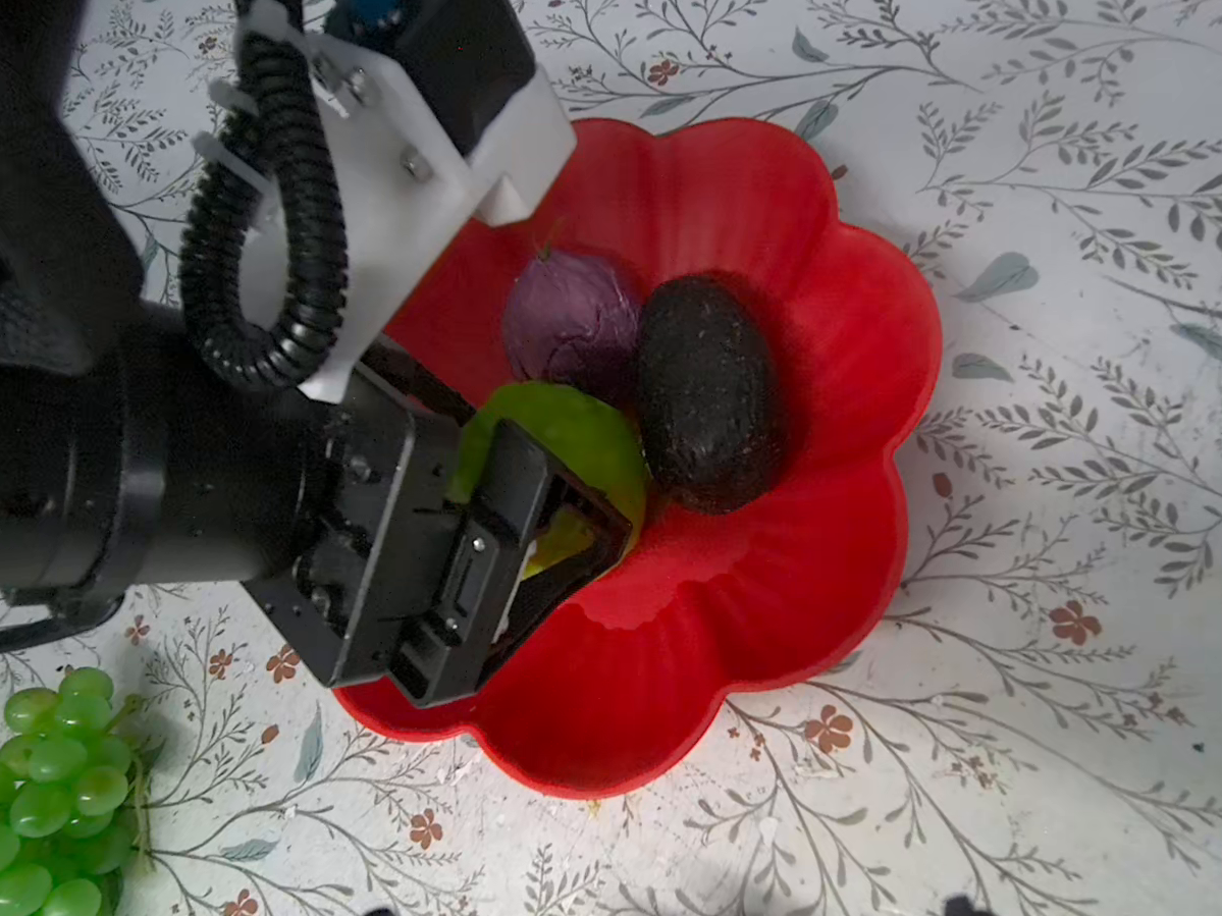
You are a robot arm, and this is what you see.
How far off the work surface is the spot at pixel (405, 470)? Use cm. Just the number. 14.4
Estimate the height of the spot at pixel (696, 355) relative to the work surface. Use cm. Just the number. 5.4
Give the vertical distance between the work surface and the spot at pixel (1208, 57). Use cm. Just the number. 0.0
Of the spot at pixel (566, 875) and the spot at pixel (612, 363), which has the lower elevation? spot at pixel (566, 875)
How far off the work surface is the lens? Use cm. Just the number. 25.7
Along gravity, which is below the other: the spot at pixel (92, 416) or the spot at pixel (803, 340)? spot at pixel (803, 340)
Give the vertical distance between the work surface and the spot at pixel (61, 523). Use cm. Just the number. 17.4
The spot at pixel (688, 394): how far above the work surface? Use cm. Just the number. 5.4
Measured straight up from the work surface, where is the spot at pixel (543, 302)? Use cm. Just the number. 5.5
